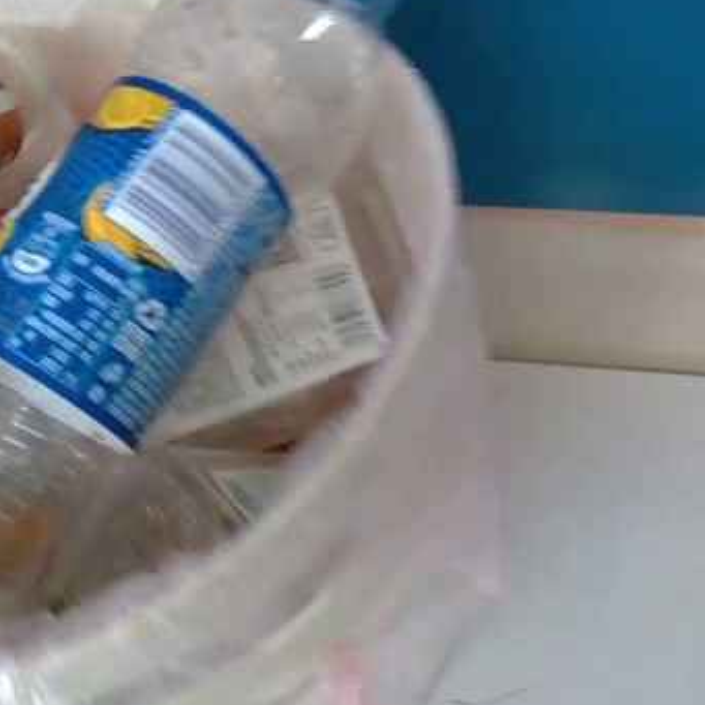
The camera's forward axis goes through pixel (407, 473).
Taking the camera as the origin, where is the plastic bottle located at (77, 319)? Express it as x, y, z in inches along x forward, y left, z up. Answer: (7.1, 2.9, 1.4)
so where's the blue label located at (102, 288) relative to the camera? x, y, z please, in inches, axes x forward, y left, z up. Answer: (7.2, 2.7, 1.7)
